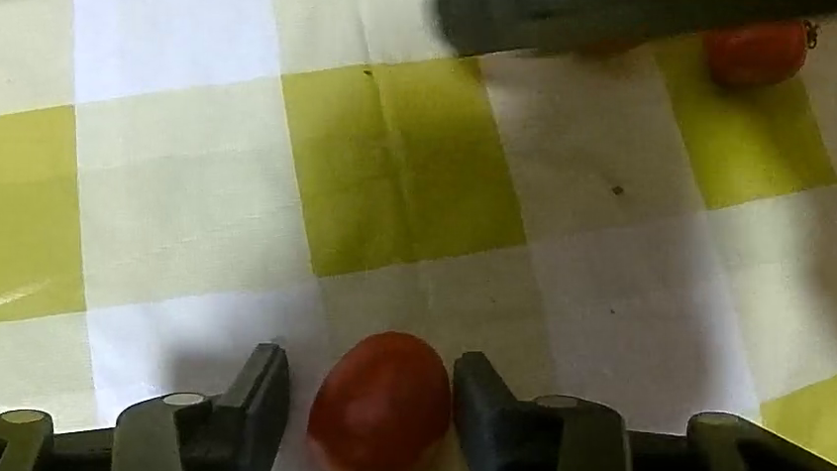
The physical width of the oval tomato comes out to 3.3 centimeters.
Depth comparison of the counter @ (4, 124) and the oval tomato: the farther is the counter.
